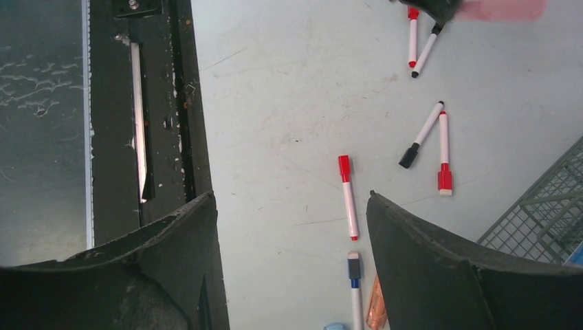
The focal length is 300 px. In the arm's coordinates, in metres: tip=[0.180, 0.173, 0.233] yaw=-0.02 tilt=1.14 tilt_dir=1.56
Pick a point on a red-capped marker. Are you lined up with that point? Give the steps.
Red-capped marker: at (343, 158)
Where the gripper would land if it went straight down: (294, 223)
Error right in the image: about 0.061 m
Error up in the image: about 0.079 m
Image right, in the arm's axes = (cos(yaw), sin(yaw)) = (cos(-0.02), sin(-0.02)) = (1.000, -0.020)
Image up, in the arm's axes = (-sin(yaw), cos(yaw)) = (0.020, 1.000)
Move = error right * image right + error up * image up = 0.061 * (1.000, -0.020) + 0.079 * (0.020, 1.000) = (0.063, 0.078) m
New position = tip + move = (0.180, 0.173) + (0.063, 0.078) = (0.243, 0.251) m
Distance to move = sqrt(0.063^2 + 0.078^2) = 0.100 m
Lined up (within 0.02 m)? 0.100 >= 0.02, so no
